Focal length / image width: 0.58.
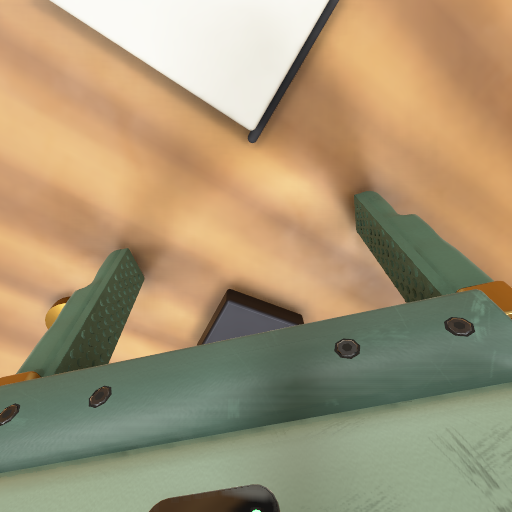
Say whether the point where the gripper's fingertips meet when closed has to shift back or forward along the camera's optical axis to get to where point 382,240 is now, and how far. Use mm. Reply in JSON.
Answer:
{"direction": "back", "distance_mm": 36}

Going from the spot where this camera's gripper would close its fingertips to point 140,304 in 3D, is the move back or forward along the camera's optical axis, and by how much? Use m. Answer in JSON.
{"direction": "forward", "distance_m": 0.022}

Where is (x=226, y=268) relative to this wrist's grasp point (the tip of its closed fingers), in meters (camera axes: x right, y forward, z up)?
(-0.009, 0.012, -0.015)

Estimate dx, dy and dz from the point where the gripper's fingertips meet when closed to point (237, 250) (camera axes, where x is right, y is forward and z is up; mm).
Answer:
(-3, 6, -6)

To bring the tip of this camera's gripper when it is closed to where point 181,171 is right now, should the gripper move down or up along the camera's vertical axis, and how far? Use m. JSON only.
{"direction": "up", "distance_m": 0.029}

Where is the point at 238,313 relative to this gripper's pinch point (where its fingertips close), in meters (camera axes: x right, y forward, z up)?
(-0.003, 0.013, -0.039)

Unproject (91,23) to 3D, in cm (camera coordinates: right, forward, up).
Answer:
(-5.2, 9.7, 7.4)

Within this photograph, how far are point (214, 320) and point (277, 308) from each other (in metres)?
0.036

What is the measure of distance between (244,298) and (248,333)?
0.069 feet

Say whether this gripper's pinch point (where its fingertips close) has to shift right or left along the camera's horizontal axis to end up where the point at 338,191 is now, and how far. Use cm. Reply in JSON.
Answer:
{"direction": "right", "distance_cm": 4.5}

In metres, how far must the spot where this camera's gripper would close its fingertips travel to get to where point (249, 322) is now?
0.048

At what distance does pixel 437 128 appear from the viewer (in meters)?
0.131

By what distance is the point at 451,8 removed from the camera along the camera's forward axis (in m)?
0.110

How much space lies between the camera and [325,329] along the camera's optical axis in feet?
0.208

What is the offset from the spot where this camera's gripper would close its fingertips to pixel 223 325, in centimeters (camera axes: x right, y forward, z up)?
(-1.1, 1.7, -4.7)

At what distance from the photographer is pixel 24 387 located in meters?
0.069

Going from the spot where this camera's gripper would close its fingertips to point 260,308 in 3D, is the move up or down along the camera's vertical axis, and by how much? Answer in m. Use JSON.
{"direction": "down", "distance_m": 0.037}

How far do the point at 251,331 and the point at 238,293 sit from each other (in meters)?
0.023

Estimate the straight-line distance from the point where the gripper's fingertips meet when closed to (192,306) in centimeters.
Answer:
5.4

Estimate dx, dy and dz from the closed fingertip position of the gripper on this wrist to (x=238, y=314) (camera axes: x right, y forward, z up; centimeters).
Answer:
(-0.3, 1.3, -4.0)
